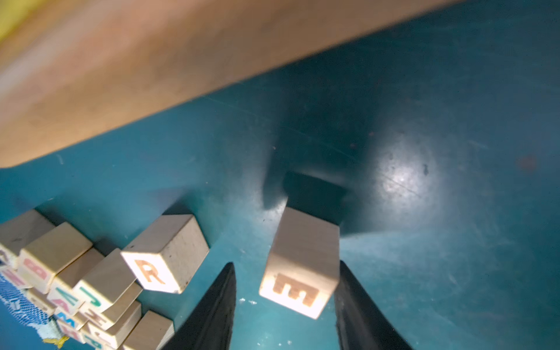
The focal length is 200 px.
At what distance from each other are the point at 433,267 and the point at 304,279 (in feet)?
0.239

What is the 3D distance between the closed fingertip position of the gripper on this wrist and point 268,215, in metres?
0.033

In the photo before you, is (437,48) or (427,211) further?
(427,211)

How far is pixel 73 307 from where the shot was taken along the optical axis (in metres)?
0.173

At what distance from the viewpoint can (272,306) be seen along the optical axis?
0.149 m

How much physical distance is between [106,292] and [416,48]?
237 mm

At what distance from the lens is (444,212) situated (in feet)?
0.285

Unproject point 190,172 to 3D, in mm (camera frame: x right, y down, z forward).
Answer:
(-52, 2, 115)

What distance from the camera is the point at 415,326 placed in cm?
12.0

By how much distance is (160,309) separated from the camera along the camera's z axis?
0.201 metres

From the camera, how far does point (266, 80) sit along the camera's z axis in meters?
0.083

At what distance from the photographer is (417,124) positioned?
7.6 centimetres

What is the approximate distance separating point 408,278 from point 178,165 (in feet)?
0.465

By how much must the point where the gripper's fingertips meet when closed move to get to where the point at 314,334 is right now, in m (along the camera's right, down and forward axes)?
(0.022, 0.068, 0.056)

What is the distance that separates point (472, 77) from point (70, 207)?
267 mm

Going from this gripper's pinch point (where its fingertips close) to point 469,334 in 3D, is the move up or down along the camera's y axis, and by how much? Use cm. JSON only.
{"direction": "down", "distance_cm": 3.8}

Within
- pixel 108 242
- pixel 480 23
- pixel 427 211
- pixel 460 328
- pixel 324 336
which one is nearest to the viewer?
pixel 480 23

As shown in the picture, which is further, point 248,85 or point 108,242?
point 108,242

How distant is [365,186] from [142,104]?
12.0 cm

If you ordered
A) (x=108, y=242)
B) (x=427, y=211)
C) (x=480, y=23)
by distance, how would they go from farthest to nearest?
(x=108, y=242) → (x=427, y=211) → (x=480, y=23)

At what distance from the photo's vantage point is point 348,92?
0.254ft

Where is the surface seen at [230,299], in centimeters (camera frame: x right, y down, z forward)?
(-2.2, 5.7, 9.0)

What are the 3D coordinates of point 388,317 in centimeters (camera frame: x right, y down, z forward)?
(6.9, 8.8, 12.3)

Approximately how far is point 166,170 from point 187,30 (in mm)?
72

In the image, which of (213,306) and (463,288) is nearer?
(213,306)

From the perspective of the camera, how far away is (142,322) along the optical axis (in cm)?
20.0

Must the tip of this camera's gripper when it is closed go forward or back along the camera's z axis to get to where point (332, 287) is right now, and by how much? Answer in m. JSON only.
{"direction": "back", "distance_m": 0.018}
